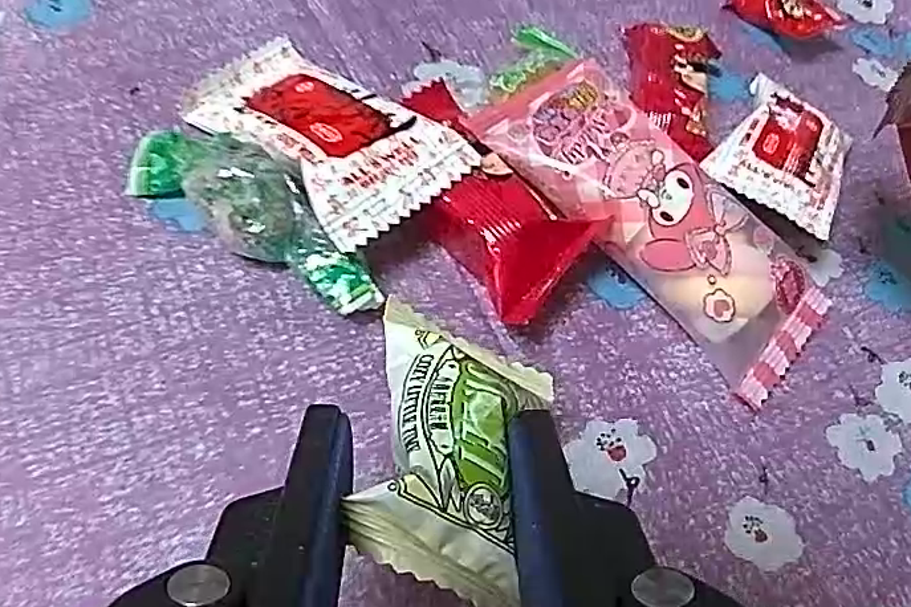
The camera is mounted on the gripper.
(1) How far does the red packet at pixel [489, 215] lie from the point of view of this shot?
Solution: 17.8 cm
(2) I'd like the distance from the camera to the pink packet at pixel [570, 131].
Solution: 18.9 cm
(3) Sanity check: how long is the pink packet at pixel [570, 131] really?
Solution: 9.5 cm
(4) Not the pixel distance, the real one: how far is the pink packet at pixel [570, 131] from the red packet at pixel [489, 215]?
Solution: 3.0 cm
